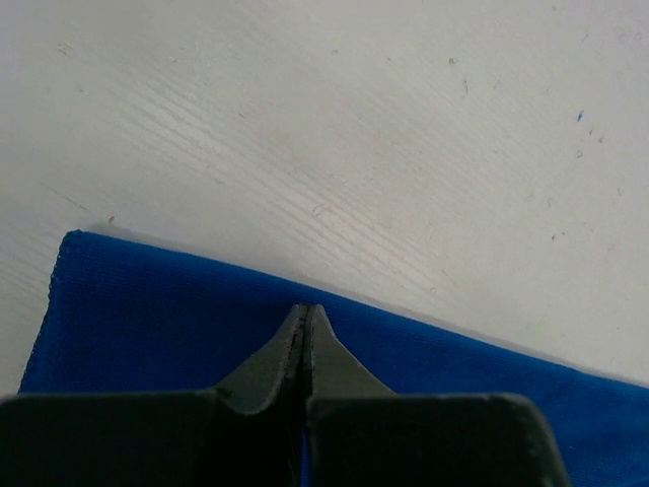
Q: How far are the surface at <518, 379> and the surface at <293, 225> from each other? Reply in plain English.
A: Looks like 13.4 centimeters.
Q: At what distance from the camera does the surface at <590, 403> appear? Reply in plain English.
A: 20.7 centimeters or so.
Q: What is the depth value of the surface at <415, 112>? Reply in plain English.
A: The camera is 17.6 centimeters from the surface at <415, 112>.
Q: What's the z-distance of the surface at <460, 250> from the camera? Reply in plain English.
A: The surface at <460, 250> sits about 18.6 centimeters away.
